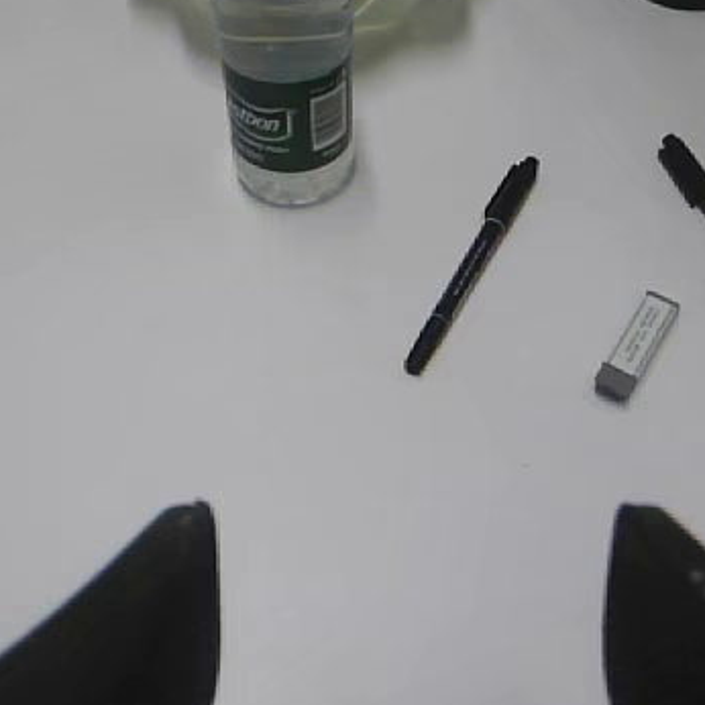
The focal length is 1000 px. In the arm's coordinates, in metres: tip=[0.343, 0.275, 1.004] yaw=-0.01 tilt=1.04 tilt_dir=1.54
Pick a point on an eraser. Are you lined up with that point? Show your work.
Eraser: pixel (620, 373)
Where the gripper would land if lowered straight down: below the picture
Offset right in the picture: about 0.103 m
Offset up in the picture: about 0.188 m
Picture right, in the arm's axes = (cos(yaw), sin(yaw)) = (cos(-0.01), sin(-0.01)) = (1.000, -0.010)
Picture up, in the arm's axes = (-sin(yaw), cos(yaw)) = (0.010, 1.000)
Move = offset right * picture right + offset up * picture up = 0.103 * (1.000, -0.010) + 0.188 * (0.010, 1.000) = (0.105, 0.187) m
Goal = tip + move = (0.343, 0.275) + (0.105, 0.187) = (0.448, 0.462) m
Length of the move = sqrt(0.105^2 + 0.187^2) = 0.214 m
Lined up (within 0.02 m)? 0.214 >= 0.02, so no
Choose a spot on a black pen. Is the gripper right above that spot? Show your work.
Black pen: pixel (693, 180)
Where the gripper would land if lowered straight down: below the picture
Offset right in the picture: about 0.154 m
Offset up in the picture: about 0.307 m
Picture right, in the arm's axes = (cos(yaw), sin(yaw)) = (cos(-0.01), sin(-0.01)) = (1.000, -0.010)
Picture up, in the arm's axes = (-sin(yaw), cos(yaw)) = (0.010, 1.000)
Move = offset right * picture right + offset up * picture up = 0.154 * (1.000, -0.010) + 0.307 * (0.010, 1.000) = (0.157, 0.305) m
Goal = tip + move = (0.343, 0.275) + (0.157, 0.305) = (0.500, 0.580) m
Length of the move = sqrt(0.157^2 + 0.305^2) = 0.343 m
Lined up (within 0.02 m)? 0.343 >= 0.02, so no
